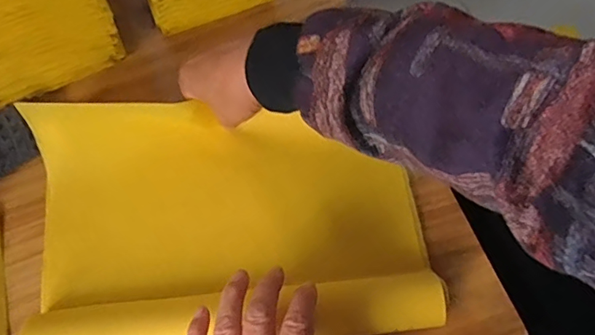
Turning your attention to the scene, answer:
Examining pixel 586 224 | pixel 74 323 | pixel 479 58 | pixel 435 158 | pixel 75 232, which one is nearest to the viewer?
pixel 586 224

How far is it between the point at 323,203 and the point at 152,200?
0.15 m

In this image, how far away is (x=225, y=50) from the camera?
0.36 m

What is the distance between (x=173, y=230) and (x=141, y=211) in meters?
0.03

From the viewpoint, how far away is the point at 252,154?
1.429 feet

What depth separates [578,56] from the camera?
0.734ft

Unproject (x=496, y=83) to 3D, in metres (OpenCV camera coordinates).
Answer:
(0.097, -0.040, 0.239)

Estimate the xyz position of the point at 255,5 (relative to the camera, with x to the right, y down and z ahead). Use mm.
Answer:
(-43, -164, 502)

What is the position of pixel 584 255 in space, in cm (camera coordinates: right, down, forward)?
(13.0, 4.0, 21.9)

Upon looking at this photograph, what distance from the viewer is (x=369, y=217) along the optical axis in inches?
16.13

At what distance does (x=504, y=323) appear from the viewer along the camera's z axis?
1.254 ft

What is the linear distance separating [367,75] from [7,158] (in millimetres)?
337

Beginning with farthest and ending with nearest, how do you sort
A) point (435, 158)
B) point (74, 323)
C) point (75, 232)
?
1. point (75, 232)
2. point (74, 323)
3. point (435, 158)

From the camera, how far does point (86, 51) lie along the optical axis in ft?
1.49

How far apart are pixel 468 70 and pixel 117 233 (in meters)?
0.31

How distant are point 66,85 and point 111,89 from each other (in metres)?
0.04

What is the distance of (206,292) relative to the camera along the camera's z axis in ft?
1.32

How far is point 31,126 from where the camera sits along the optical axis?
1.342 feet

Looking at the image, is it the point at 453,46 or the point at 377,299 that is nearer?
the point at 453,46

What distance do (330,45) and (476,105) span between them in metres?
0.09

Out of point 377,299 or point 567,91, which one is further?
point 377,299

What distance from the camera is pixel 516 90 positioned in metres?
0.23

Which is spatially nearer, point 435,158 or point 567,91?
point 567,91
